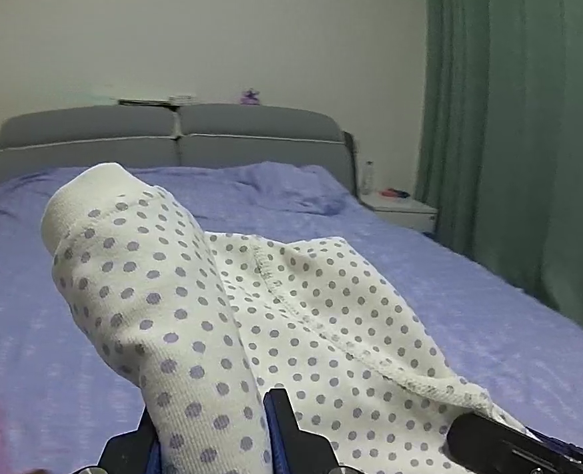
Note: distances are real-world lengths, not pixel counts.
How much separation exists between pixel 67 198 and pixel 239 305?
90mm

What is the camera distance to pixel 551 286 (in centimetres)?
159.7

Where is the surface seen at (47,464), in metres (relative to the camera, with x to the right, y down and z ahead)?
(-0.278, 0.261, 0.360)

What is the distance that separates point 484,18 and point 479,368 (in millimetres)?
2038

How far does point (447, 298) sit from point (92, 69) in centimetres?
195.2

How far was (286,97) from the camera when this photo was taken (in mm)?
2256

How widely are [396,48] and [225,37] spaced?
1.066m

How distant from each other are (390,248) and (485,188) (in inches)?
44.18

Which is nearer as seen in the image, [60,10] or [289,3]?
[60,10]

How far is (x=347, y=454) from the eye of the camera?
5.90 inches

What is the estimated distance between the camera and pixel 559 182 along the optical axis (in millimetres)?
1552

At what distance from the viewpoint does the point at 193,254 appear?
11.2 centimetres

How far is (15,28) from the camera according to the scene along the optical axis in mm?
1606

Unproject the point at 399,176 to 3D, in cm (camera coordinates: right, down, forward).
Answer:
(72.3, -40.8, 264.1)

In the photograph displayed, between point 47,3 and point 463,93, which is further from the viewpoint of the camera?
point 463,93

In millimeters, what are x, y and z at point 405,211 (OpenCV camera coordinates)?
(684, -165, 2398)

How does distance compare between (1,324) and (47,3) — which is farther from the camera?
(47,3)

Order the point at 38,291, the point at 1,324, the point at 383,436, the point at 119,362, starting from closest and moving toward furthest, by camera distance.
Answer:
the point at 119,362, the point at 383,436, the point at 1,324, the point at 38,291

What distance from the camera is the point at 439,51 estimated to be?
2.258m

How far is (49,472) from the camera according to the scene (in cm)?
35.0

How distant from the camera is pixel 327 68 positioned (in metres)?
2.277

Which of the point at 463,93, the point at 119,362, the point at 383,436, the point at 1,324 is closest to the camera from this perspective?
the point at 119,362

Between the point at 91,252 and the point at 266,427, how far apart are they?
0.209 feet
